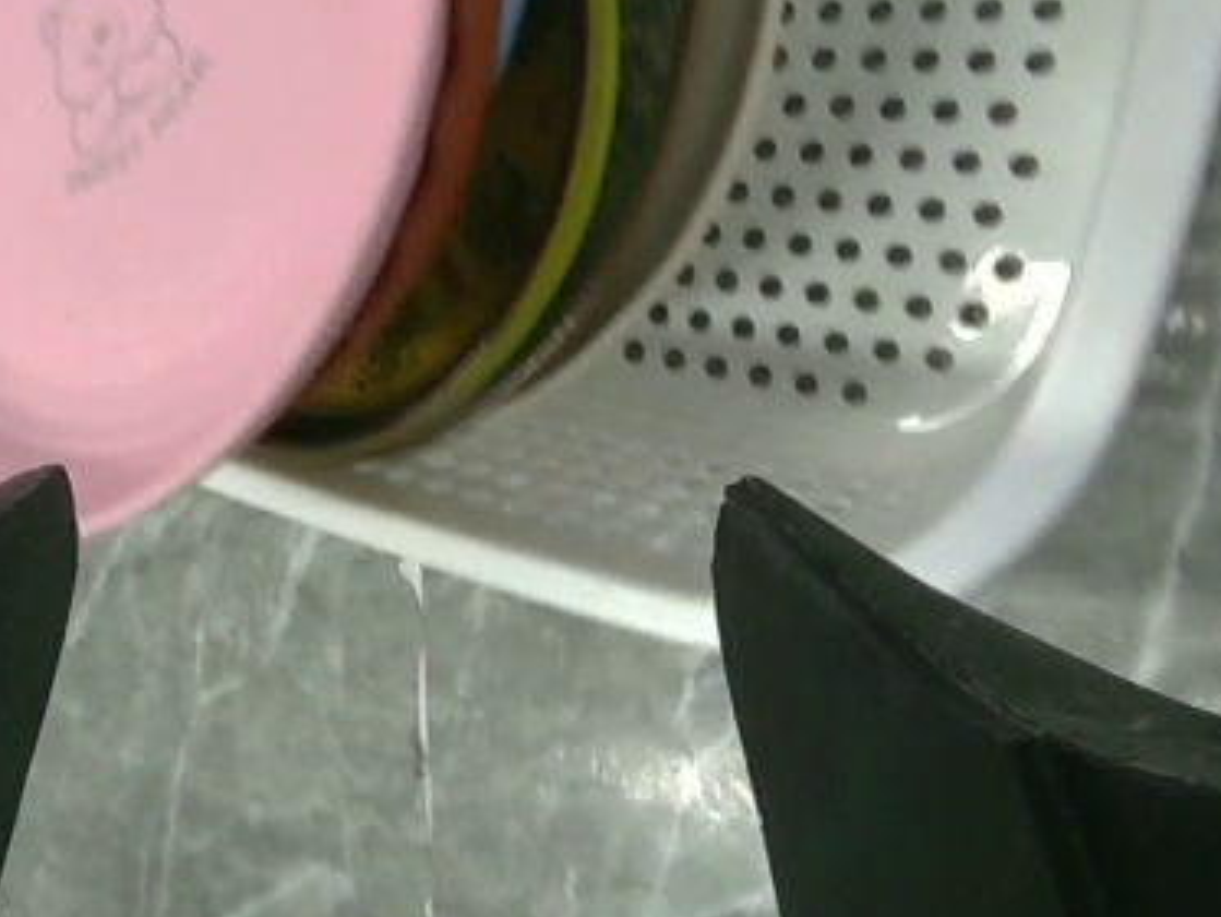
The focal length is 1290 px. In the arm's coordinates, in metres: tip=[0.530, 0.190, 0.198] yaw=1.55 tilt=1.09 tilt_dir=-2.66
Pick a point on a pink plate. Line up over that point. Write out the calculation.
Pink plate: pixel (96, 11)
Going straight down, the gripper lands at: (969, 443)
Gap right in the image ≈ -0.126 m
Gap up in the image ≈ 0.090 m
Image right, in the arm's axes = (cos(yaw), sin(yaw)) = (cos(1.55), sin(1.55)) = (0.021, 1.000)
Image up, in the arm's axes = (-sin(yaw), cos(yaw)) = (-1.000, 0.021)
Move = gap right × image right + gap up × image up = -0.126 × (0.021, 1.000) + 0.090 × (-1.000, 0.021) = (-0.093, -0.124) m
New position = tip + move = (0.530, 0.190) + (-0.093, -0.124) = (0.437, 0.066) m
Length of the move = √((-0.093)² + (-0.124)²) = 0.155 m
Already lined up (within 0.02 m)? 0.155 ≥ 0.02, so no
